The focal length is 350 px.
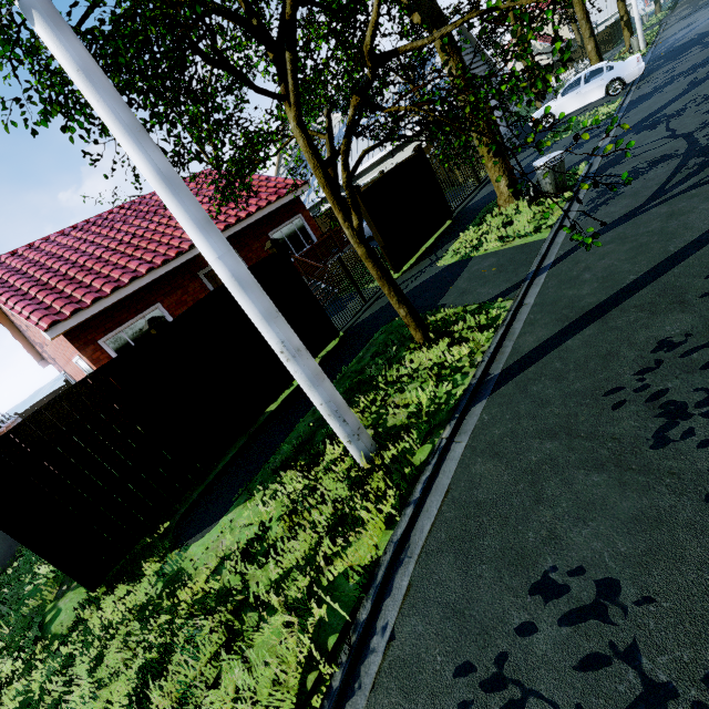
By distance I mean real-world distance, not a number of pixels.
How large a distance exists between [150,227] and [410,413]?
41.7ft

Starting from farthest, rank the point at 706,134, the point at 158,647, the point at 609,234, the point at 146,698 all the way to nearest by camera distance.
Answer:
the point at 706,134, the point at 609,234, the point at 158,647, the point at 146,698

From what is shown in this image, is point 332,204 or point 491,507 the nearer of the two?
point 491,507

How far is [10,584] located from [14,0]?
9022 millimetres

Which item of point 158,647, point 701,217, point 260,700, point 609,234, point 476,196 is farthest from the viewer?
point 476,196

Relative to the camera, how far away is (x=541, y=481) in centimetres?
299

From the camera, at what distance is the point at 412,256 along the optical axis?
1073 centimetres

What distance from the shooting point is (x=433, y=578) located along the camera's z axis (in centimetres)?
283

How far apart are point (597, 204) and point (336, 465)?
722 cm

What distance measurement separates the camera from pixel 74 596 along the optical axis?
531cm

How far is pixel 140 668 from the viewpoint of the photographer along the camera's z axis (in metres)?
3.60

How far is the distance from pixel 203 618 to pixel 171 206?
4085mm

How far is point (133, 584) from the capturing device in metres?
4.89

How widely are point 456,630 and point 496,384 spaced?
264cm

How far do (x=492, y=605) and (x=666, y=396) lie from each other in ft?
7.40

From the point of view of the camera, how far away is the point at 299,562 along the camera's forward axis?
366 cm

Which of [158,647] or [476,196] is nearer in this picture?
[158,647]

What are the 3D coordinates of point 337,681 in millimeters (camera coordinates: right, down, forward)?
(-124, 2357, 2553)

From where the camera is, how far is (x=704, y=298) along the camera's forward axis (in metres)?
3.65

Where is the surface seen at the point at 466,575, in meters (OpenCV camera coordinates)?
(0.86, 1.69, 2.71)

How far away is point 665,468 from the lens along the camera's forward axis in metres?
2.57

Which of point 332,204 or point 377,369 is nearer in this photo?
point 332,204

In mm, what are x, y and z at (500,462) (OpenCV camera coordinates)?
(1387, 1028, 3375)
